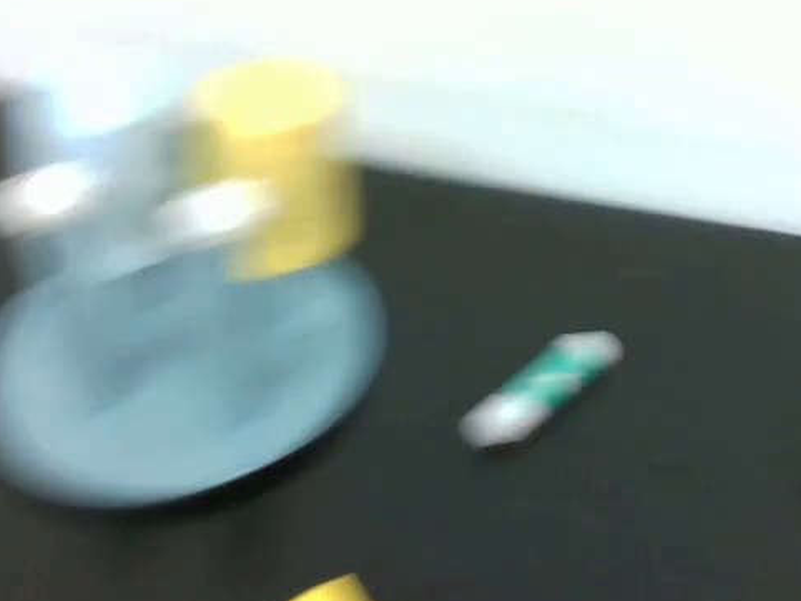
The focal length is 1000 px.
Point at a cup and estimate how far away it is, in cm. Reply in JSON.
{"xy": [278, 170], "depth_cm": 46.2}
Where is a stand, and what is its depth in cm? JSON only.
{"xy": [181, 394], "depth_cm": 50.9}
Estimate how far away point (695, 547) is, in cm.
49.0
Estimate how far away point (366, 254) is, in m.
0.599
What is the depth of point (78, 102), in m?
0.447
